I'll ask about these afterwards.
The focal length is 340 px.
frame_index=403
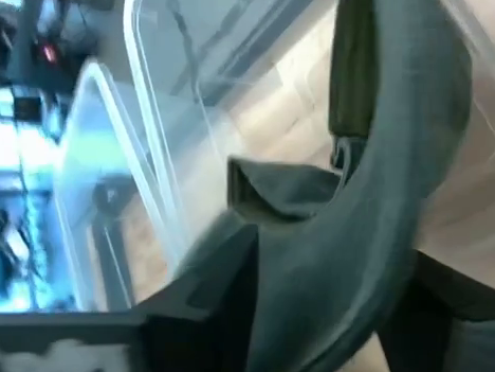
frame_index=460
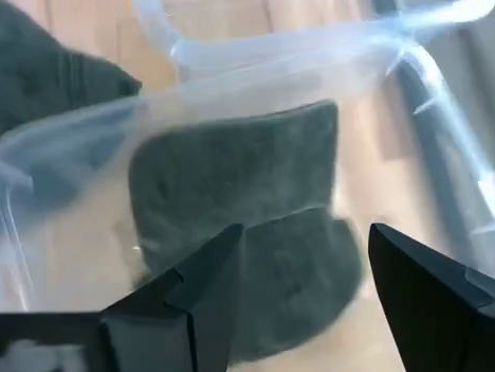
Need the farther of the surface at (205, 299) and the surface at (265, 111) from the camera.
The surface at (265, 111)
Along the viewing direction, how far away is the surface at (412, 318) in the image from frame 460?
78 millimetres
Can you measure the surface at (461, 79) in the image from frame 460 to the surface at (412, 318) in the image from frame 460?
415 millimetres
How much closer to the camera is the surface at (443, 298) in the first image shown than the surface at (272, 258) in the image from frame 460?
157 millimetres
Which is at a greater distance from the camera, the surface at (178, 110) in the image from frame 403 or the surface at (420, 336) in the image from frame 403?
The surface at (178, 110) in the image from frame 403
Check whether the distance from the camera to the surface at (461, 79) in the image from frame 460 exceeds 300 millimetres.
Yes
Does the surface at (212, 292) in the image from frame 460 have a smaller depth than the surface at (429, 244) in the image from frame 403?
Yes
